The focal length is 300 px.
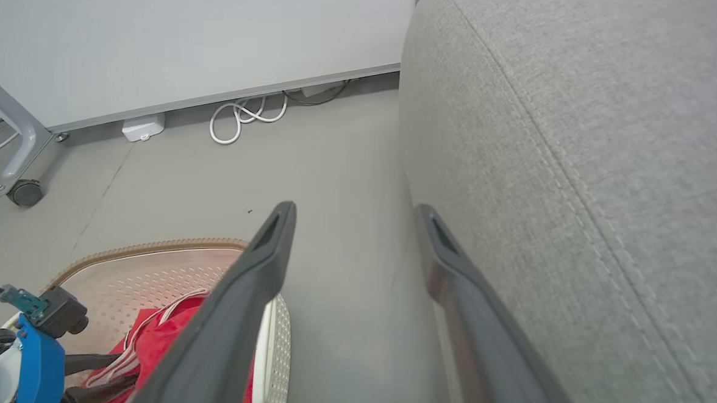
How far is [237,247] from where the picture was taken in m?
0.337

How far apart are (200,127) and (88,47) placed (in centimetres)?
25.7

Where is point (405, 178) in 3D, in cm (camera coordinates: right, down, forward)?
(8.9, -4.5, 56.9)

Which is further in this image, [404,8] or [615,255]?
[404,8]

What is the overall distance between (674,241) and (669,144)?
0.042 metres

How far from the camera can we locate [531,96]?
0.159 m

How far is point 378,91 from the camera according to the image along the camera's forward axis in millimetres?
741

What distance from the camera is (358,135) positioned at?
2.145 ft

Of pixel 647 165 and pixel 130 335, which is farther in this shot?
pixel 130 335

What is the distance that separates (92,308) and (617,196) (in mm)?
534

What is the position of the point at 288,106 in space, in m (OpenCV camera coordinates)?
(-0.178, -0.238, 0.744)

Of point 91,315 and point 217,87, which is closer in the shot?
point 91,315

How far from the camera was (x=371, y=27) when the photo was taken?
1.959 ft

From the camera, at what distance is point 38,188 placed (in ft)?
2.110

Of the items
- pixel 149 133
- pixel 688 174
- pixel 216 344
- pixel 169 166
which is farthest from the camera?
pixel 149 133

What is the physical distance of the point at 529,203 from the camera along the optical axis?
0.141 m

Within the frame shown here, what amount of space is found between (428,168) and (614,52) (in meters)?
0.147

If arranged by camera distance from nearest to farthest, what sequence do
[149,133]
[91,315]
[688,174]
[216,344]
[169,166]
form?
[216,344] → [688,174] → [91,315] → [169,166] → [149,133]

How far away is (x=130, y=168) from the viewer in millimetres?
672

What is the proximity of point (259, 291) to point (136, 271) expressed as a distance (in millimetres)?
392

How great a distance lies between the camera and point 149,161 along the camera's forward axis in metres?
0.680

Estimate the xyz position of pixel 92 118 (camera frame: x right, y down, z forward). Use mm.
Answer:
(-635, -198, 683)

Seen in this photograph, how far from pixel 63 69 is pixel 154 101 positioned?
0.176 metres
